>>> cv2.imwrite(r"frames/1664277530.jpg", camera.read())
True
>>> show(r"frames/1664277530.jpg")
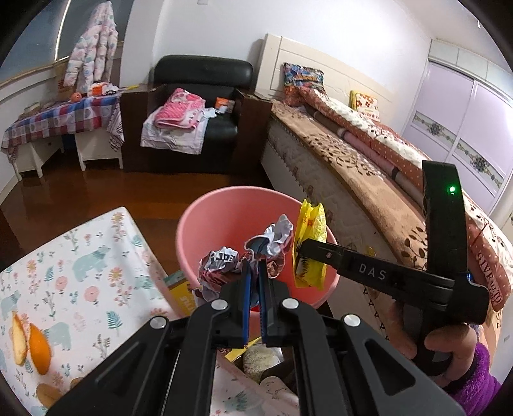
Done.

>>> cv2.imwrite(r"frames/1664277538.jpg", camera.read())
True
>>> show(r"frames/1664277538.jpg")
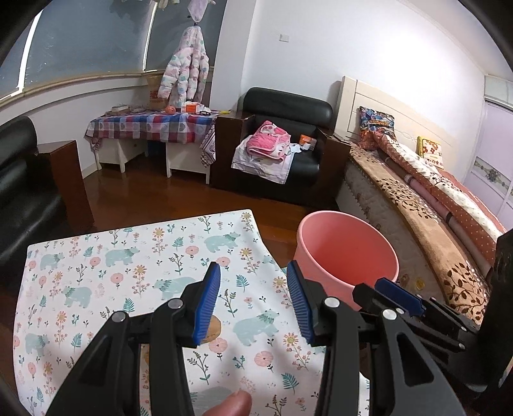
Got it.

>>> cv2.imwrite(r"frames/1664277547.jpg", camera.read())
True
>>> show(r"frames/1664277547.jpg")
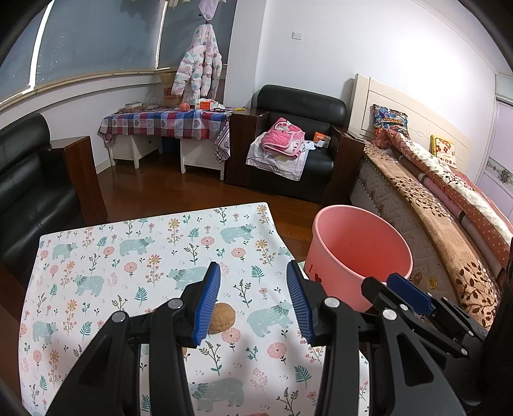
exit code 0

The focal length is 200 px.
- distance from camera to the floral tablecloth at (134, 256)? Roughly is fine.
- 278 millimeters.
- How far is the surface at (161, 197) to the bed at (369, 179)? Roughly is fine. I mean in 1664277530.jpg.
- 1028 millimeters.
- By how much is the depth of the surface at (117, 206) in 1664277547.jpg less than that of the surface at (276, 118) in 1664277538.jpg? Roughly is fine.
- 404 millimeters.
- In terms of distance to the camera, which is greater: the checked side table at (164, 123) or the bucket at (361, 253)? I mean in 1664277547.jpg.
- The checked side table.
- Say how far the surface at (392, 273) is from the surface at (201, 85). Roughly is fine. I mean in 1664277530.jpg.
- 1625 millimeters.
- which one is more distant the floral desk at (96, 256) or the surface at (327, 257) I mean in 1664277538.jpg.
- The surface at (327, 257).
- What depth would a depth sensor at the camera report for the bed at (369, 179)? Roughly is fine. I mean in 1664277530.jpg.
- 579 millimeters.
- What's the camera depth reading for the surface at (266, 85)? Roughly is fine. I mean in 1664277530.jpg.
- 1420 millimeters.
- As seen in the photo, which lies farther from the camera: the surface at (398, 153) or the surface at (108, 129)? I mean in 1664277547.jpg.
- The surface at (108, 129).
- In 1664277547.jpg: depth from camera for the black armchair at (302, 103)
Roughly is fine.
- 1470 millimeters.
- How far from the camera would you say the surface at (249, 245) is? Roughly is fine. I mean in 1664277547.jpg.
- 340 millimeters.
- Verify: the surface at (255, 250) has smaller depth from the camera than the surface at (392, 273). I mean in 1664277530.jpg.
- Nope.
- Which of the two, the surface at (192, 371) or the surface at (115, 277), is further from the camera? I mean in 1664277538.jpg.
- The surface at (115, 277).
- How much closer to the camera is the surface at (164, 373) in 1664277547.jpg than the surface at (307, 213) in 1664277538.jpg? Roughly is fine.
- 1337 millimeters.
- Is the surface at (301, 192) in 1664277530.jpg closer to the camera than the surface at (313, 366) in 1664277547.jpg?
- Nope.
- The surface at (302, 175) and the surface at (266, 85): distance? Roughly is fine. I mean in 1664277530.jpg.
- 1116 millimeters.
